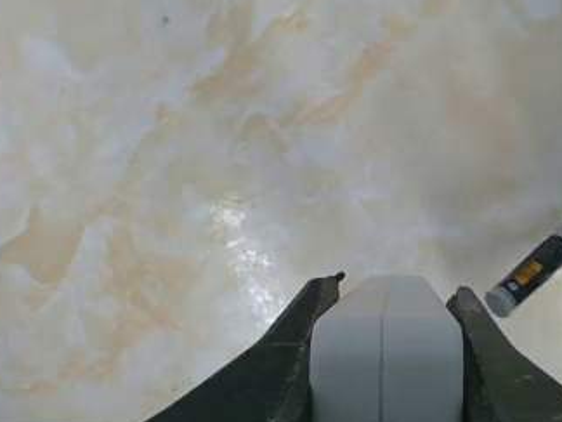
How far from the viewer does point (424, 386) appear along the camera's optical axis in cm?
9.2

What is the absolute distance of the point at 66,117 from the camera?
30.7cm

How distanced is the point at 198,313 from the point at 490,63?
0.149 metres

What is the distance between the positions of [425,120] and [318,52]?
0.150 feet

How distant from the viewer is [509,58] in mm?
250

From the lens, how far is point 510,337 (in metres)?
0.269

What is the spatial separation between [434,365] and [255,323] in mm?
211

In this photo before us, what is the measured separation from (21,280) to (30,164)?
1.96 inches

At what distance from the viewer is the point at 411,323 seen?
9.5cm

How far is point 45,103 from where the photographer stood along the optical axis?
30.9 centimetres

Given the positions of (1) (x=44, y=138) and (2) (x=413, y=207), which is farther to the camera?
(1) (x=44, y=138)

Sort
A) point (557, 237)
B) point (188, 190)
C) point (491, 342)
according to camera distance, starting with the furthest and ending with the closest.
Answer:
point (188, 190) > point (557, 237) > point (491, 342)

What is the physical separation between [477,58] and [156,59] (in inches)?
4.71

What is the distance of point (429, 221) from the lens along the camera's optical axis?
270mm

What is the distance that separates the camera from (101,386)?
0.328 meters

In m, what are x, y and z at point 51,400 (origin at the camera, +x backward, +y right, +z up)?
(-0.337, -0.096, -0.081)

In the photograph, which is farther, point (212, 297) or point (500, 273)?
point (212, 297)

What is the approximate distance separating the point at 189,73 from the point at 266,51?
31 mm

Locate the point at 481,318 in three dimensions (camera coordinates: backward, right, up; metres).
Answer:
(-0.120, 0.033, -0.018)

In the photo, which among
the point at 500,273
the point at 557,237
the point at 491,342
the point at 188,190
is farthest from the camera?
the point at 188,190

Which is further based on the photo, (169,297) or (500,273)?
(169,297)

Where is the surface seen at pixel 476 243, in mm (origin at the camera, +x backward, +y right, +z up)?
(-266, 71, -12)

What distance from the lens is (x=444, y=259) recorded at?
0.889ft
